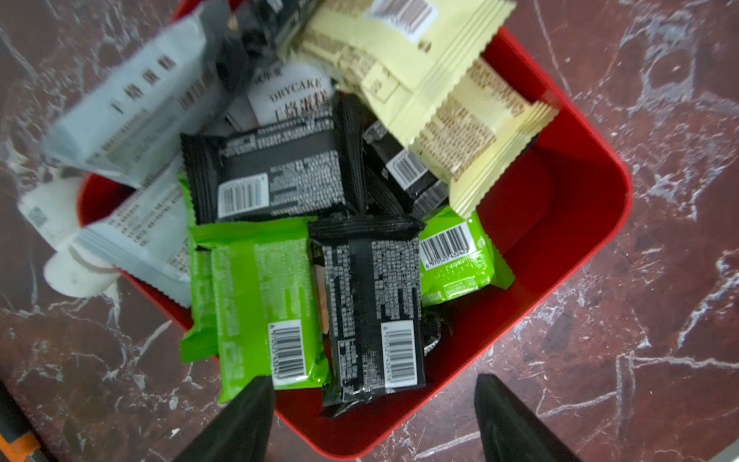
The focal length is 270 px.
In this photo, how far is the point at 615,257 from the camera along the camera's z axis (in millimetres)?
162

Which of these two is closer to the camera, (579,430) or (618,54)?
(618,54)

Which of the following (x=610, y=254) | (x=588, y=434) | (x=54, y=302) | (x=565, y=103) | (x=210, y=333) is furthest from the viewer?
(x=54, y=302)

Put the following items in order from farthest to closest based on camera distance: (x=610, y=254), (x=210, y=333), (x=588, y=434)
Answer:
(x=588, y=434)
(x=610, y=254)
(x=210, y=333)

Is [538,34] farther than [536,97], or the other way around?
[538,34]

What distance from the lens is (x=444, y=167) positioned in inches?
4.55

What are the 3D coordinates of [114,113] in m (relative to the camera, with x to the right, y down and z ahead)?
(-0.094, -0.040, 0.101)

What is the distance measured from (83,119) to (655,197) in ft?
0.90

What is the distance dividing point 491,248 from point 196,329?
148mm

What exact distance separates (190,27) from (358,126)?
7.3 cm

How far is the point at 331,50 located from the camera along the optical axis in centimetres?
10.5

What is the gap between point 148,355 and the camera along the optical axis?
0.22m

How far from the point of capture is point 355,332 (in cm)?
12.0

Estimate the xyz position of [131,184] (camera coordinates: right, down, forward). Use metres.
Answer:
(-0.114, -0.021, 0.132)

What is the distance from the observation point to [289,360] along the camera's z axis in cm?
12.4

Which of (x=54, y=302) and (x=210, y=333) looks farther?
(x=54, y=302)

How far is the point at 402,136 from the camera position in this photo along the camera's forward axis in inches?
3.74

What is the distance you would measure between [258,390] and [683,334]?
24.4cm

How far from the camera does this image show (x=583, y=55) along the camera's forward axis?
14.6cm

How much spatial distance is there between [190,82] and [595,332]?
0.843 feet

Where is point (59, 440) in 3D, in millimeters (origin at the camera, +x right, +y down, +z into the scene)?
(-277, 175, 244)

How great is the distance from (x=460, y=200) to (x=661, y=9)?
0.478 ft

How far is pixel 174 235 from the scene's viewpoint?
14.0 centimetres
